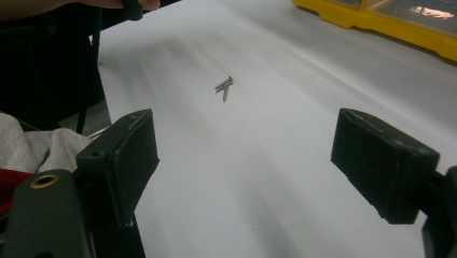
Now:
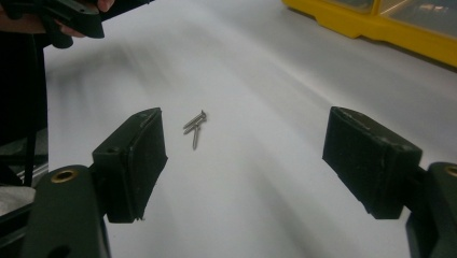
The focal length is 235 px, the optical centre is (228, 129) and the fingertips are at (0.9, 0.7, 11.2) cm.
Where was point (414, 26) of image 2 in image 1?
[392, 17]
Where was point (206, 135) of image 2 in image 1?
[233, 94]
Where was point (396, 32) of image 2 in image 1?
[379, 22]
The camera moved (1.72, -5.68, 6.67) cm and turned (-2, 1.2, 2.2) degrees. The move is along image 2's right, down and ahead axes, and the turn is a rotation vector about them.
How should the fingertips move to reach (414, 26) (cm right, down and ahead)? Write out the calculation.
Same point in image 1: (392, 17)
Lens distortion: small
Without the rotation = (392, 17) rotated by (2, -1.2, -2.2) degrees = (383, 2)
Disparity in x = 383 - 414 = -31 px
Pixels from centre = 383 - 228 = 155 px
Depth = (focal length * move right - pixels from centre * move ahead) / disparity = (235 * 1.72 - 155 * 6.67) / (-31) = (404.2 - 1033.85) / (-31) = -629.65 / (-31) = 20.3 cm
Right of the camera: about 16.3 cm
Down from the camera: about -9.0 cm
Offset = (right, down, depth) - fingertips = (16.3, -9.0, 20.3) - (0.9, 0.7, 11.2) = (15.4, -9.7, 9.1) cm
If I closed now, would that point be between the fingertips? no
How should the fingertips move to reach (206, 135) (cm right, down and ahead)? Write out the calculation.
Same point in image 1: (233, 94)
Lens distortion: small
Without the rotation = (233, 94) rotated by (2, -1.2, -2.2) degrees = (227, 86)
Disparity in y = 86 - 135 = -49 px
Pixels from centre = 86 - 129 = -43 px
Depth = (focal length * move down - pixels from centre * move ahead) / disparity = (235 * (-5.68) - (-43) * 6.67) / (-49) = (-1334.8 - (-286.81)) / (-49) = -1047.99 / (-49) = 21.4 cm
Right of the camera = (x - centre x) * depth / focal length = (206 - 228) * 21.4 / 235 = -2.0 cm
Down from the camera = (y - centre y) * depth / focal length = (135 - 129) * 21.4 / 235 = 0.5 cm
Offset = (right, down, depth) - fingertips = (-2.0, 0.5, 21.4) - (0.9, 0.7, 11.2) = (-2.9, -0.2, 10.2) cm
If I closed now, would that point be between the fingertips? no
